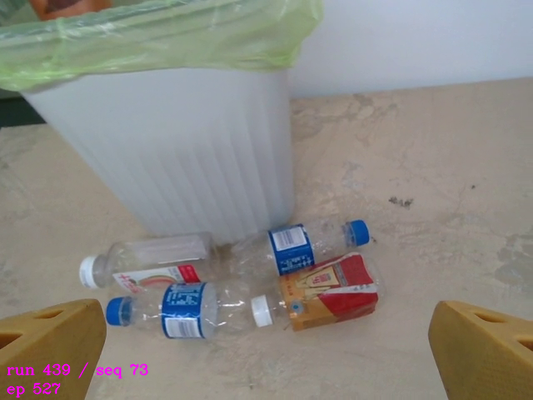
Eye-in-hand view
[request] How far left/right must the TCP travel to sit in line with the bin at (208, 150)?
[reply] left by 5.2 cm
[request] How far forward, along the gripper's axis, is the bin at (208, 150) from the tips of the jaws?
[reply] about 20.6 cm
